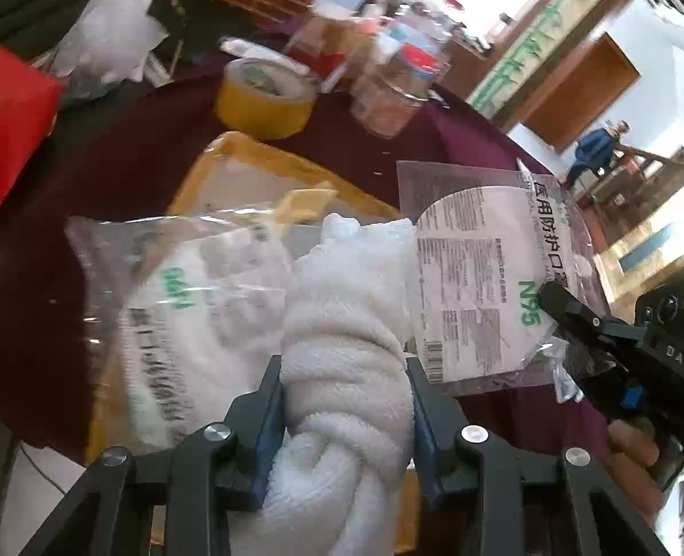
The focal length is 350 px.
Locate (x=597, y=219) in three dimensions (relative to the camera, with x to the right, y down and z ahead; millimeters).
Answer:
(2437, -549, 2695)

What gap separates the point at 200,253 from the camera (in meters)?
0.190

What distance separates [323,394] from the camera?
0.307ft

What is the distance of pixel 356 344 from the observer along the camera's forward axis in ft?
0.331

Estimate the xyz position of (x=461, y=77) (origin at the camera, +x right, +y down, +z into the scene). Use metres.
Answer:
(0.466, -0.782, 1.164)

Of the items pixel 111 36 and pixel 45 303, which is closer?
pixel 45 303

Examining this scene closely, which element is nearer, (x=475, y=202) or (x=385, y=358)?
(x=385, y=358)

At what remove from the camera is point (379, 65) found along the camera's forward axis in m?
0.419

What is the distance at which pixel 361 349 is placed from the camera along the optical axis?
0.100m

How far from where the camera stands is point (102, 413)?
126 mm

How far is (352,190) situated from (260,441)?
10.92 inches

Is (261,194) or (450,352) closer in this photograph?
(450,352)

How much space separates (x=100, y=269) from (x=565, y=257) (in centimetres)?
26.3

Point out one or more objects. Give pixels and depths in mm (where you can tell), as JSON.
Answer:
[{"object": "clear jar", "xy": [395, 95]}, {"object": "dark red table", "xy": [130, 146], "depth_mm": 264}, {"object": "yellow tape roll", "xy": [263, 101], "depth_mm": 327}, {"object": "knotted white towel", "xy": [342, 365], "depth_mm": 96}]

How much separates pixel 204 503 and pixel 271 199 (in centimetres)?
26.9

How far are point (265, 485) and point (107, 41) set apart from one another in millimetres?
942

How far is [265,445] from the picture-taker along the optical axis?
79 millimetres

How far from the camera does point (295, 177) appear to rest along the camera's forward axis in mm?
307
